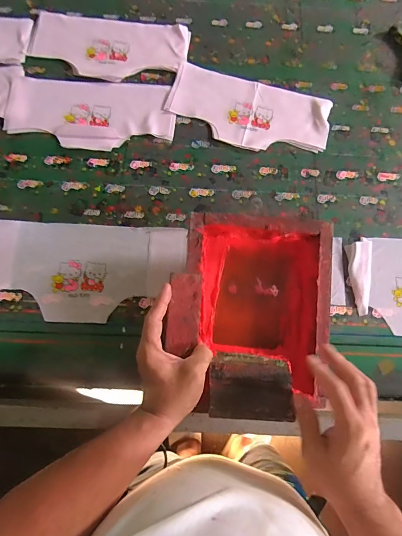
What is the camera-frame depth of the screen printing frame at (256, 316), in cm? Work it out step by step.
Opposite edges: (247, 215), (247, 419)
Physical size parallel to the image plane ≈ 29.4 cm
Size in the image = 419 − 215 = 204 px
Focal length ≈ 340 px
Distance from the camera = focal length × physical size / size in the image = 340 × 29.4 / 204 = 49.0 cm
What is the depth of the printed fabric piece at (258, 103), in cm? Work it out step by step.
Opposite edges: (168, 95), (328, 138)
Physical size parallel to the image plane ≈ 31.7 cm
Size in the image = √((328 − 168)² + (138 − 95)²) = 166 px
Distance from the camera = focal length × physical size / size in the image = 340 × 31.7 / 166 = 64.9 cm
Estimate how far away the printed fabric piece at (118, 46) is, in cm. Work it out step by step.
Opposite edges: (30, 41), (187, 57)
Physical size parallel to the image plane ≈ 31.9 cm
Size in the image = √((187 − 30)² + (57 − 41)²) = 158 px
Distance from the camera = focal length × physical size / size in the image = 340 × 31.9 / 158 = 68.6 cm
